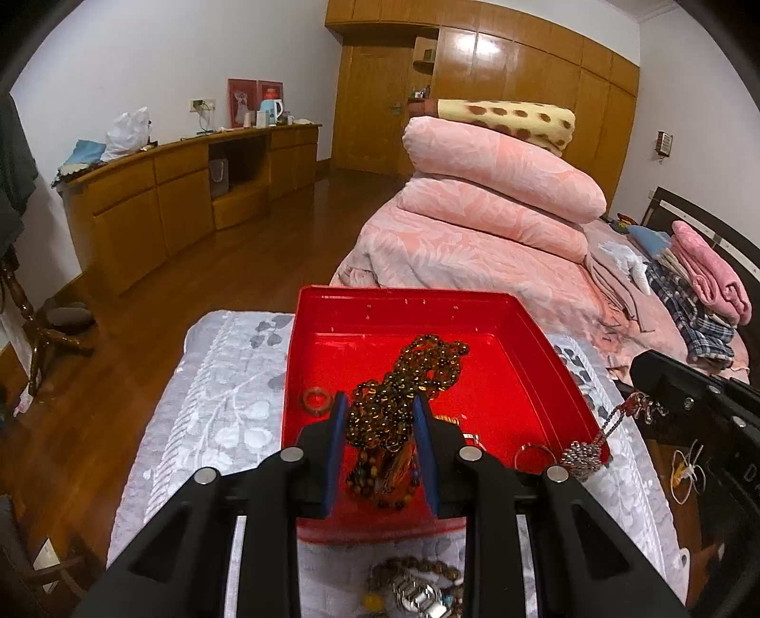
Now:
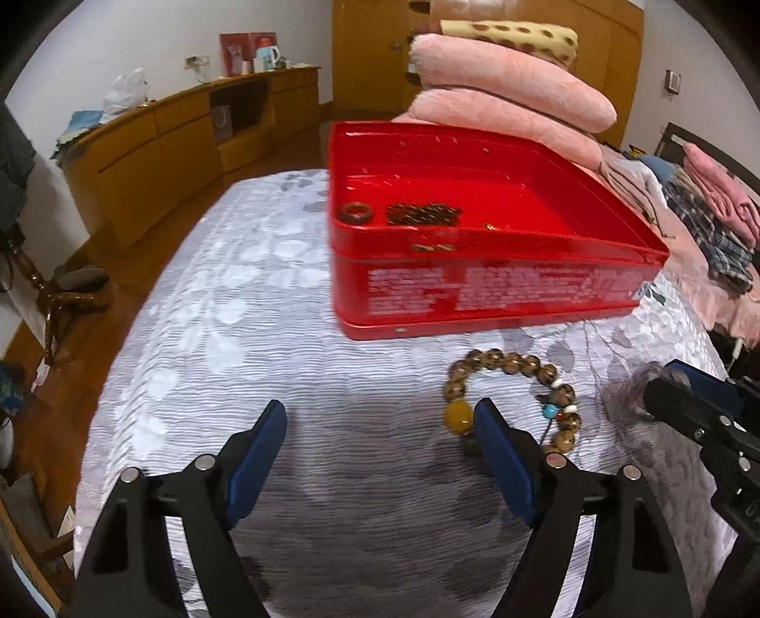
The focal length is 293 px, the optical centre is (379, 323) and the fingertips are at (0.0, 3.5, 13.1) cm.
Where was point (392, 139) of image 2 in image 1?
[360, 302]
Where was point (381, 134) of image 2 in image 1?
[349, 298]
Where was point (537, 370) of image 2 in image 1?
[444, 571]
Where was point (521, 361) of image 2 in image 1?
[430, 565]
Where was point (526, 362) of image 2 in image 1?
[435, 566]
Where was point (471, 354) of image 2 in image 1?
[390, 561]
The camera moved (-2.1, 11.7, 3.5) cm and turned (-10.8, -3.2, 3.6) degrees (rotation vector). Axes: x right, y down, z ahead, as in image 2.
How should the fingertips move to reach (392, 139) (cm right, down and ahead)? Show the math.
Match in image 1: (360, 302)
Lens distortion: too large to triangulate
Estimated depth ≈ 26.5 cm
Right of the camera ≈ 1.3 cm
Down from the camera ≈ -19.6 cm
From the fingertips = (right, down, depth) − fingertips = (1.3, -19.6, 26.5) − (0.0, 3.5, 13.1) = (1.3, -23.1, 13.4) cm
Between the fingers? no
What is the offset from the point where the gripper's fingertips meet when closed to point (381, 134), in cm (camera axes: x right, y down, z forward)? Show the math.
Match in image 1: (349, 298)
Lens distortion: too large to triangulate
Estimated depth ≈ 25.9 cm
Right of the camera ≈ 0.2 cm
Down from the camera ≈ -19.7 cm
From the fingertips = (right, down, depth) − fingertips = (0.2, -19.7, 25.9) − (0.0, 3.5, 13.1) = (0.2, -23.2, 12.8) cm
Between the fingers? no
